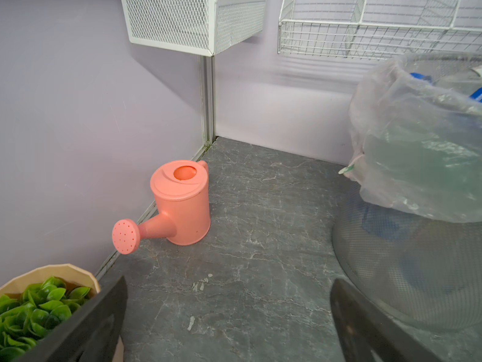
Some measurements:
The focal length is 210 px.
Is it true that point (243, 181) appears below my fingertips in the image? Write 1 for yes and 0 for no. 0
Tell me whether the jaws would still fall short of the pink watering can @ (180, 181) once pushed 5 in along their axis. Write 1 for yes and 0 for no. 1
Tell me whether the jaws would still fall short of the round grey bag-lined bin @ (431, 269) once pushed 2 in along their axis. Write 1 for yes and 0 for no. 1
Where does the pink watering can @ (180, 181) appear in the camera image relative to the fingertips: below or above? above
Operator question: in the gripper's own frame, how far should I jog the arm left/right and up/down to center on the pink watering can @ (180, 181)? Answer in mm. left: 69, then down: 70
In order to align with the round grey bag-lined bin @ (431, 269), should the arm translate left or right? right
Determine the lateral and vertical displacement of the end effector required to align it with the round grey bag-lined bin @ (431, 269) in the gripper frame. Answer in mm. right: 240, then down: 107
